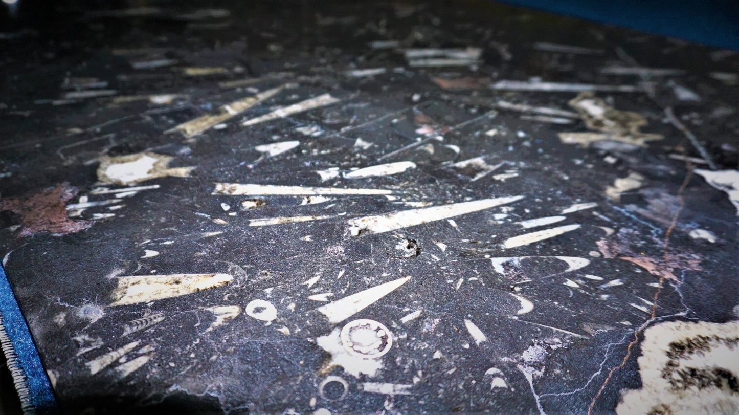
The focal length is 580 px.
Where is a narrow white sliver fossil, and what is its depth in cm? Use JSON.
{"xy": [423, 215], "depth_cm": 38.8}
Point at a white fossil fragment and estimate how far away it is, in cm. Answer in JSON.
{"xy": [291, 190], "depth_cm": 40.4}
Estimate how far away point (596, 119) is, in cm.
50.9
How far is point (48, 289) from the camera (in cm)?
32.7
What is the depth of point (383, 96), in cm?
52.7
